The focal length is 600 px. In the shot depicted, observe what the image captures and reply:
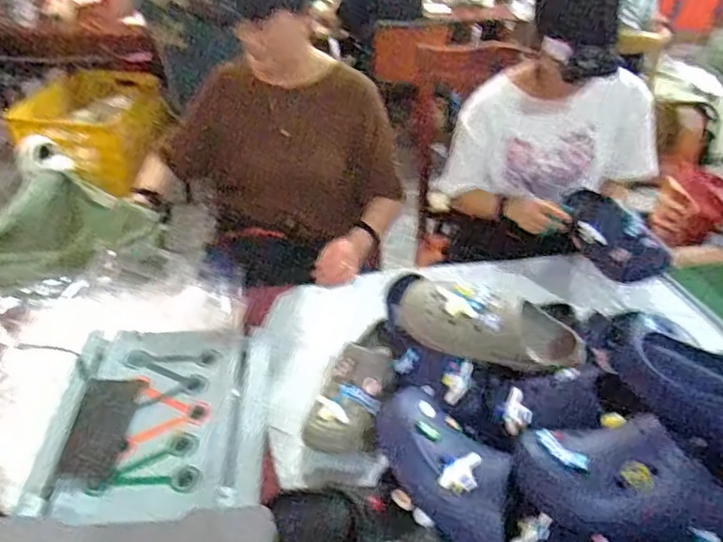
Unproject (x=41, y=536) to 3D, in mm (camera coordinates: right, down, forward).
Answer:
(-336, 280, 648)

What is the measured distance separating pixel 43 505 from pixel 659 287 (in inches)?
41.16

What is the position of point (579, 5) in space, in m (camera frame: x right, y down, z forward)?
(0.377, -0.458, 1.028)

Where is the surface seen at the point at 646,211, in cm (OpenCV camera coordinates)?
(74.7, -15.6, 155.8)

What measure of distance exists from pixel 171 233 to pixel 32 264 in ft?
0.934

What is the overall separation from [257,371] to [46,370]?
1.060 feet

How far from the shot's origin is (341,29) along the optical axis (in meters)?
2.531

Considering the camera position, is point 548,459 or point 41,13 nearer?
point 548,459

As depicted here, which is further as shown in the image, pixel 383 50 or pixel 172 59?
pixel 383 50

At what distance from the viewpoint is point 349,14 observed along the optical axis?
2409mm

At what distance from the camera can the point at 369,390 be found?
0.893 metres

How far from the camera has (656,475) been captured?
61.5cm

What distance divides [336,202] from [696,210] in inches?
35.59

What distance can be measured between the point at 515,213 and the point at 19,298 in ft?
3.057

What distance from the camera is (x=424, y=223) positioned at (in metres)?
1.702

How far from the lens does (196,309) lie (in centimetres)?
108.4

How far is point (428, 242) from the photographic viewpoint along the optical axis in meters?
1.695

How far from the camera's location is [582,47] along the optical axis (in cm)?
103.4

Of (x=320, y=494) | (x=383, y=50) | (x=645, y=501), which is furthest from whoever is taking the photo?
(x=383, y=50)

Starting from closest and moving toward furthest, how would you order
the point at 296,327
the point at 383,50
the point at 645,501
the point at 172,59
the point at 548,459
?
1. the point at 645,501
2. the point at 548,459
3. the point at 296,327
4. the point at 172,59
5. the point at 383,50

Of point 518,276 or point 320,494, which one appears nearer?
point 320,494

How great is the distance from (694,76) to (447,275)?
198.4 centimetres

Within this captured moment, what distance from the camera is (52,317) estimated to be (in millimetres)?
1049
